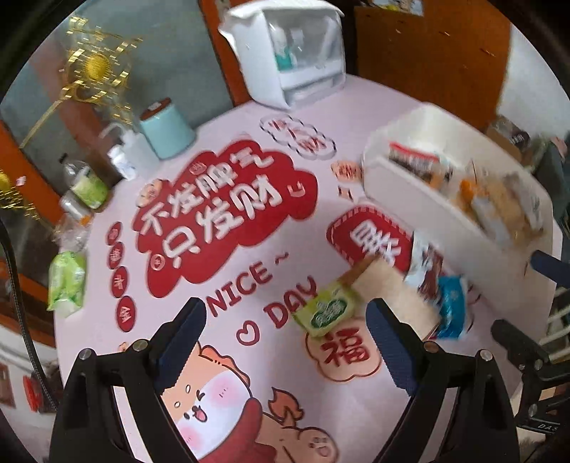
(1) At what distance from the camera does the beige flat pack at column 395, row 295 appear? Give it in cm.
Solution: Approximately 21.7 centimetres
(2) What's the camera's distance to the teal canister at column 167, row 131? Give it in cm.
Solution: Approximately 39.9 centimetres
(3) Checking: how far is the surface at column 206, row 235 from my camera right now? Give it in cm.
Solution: Approximately 31.9 centimetres
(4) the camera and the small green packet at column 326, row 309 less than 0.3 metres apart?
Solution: Yes
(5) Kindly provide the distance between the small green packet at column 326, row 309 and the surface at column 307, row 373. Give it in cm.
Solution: Approximately 7.5 centimetres
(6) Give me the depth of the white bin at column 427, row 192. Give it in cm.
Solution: Approximately 19.3 centimetres
